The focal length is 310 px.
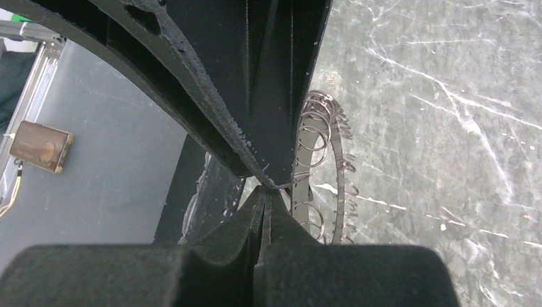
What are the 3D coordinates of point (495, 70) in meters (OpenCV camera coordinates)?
(0.267, -0.098, 0.354)

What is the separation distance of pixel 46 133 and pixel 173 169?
0.31 m

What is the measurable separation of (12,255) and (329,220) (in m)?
0.60

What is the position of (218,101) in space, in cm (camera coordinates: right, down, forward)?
(-1.6, -1.6, 9.5)

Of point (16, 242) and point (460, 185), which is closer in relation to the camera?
point (460, 185)

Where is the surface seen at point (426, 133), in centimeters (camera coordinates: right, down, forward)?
(18.9, -2.4, 36.7)

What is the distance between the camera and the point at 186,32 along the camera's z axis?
3.22 inches

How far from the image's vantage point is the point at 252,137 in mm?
108

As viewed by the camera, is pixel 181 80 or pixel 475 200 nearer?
pixel 181 80

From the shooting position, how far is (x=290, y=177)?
4.94 inches

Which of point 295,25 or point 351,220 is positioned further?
point 351,220

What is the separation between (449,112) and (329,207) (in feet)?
0.61

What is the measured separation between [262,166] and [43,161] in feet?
2.08

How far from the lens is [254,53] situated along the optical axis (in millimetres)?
102

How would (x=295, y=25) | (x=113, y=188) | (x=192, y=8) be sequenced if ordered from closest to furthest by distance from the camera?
(x=192, y=8), (x=295, y=25), (x=113, y=188)

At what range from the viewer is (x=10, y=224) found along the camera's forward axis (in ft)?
1.96

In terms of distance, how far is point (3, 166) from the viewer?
0.65m

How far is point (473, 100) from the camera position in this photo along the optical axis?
35.6 cm

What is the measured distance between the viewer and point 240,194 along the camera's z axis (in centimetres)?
43.7

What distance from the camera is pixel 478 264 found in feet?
1.05

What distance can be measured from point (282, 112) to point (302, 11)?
0.121 feet

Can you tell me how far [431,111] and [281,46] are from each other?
0.32m

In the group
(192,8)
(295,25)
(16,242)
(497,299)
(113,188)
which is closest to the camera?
(192,8)
